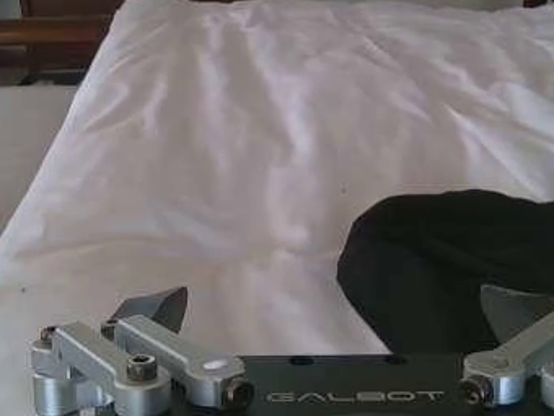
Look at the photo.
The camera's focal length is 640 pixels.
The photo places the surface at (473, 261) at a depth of 0.45 meters.
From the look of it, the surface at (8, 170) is 1.02 meters from the camera.
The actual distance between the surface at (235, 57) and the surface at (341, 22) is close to 0.43 meters.
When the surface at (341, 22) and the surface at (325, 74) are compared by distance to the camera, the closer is the surface at (325, 74).
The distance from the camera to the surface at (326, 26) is 1.24 meters.
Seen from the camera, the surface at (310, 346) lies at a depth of 0.40 meters.
